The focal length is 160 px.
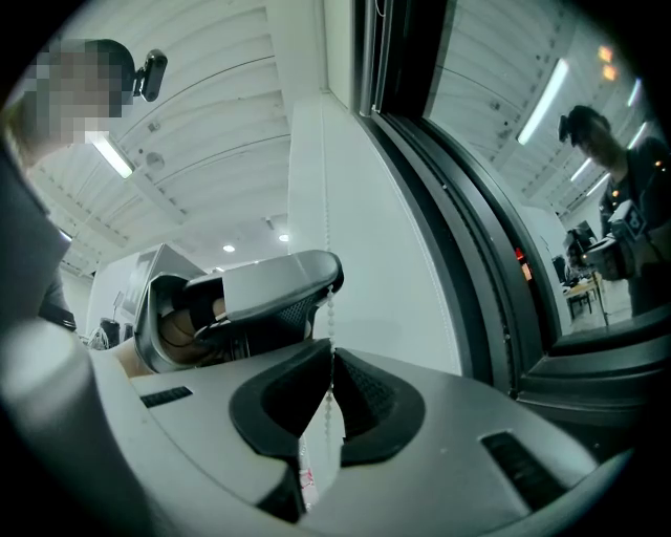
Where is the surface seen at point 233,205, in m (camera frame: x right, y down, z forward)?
(-1.193, -0.773, 1.691)

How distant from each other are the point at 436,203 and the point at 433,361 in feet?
0.858

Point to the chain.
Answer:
(330, 316)

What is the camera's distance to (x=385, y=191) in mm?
299

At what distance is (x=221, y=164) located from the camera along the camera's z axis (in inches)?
48.64

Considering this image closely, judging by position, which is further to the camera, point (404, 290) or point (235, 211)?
point (235, 211)

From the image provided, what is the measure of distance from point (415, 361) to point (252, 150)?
181.7 cm

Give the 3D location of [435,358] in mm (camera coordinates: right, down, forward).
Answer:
(152, 130, 186)

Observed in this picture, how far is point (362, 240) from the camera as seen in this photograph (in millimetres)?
259

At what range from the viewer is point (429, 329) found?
201mm

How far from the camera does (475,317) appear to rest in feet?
0.564

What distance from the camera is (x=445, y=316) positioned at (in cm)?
20.2

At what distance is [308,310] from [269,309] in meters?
0.032

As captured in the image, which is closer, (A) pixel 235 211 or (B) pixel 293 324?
(B) pixel 293 324

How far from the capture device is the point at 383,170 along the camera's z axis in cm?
32.5

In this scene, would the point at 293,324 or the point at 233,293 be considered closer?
the point at 233,293

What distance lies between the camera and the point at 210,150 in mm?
1065

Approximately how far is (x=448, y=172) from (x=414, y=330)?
27.6cm
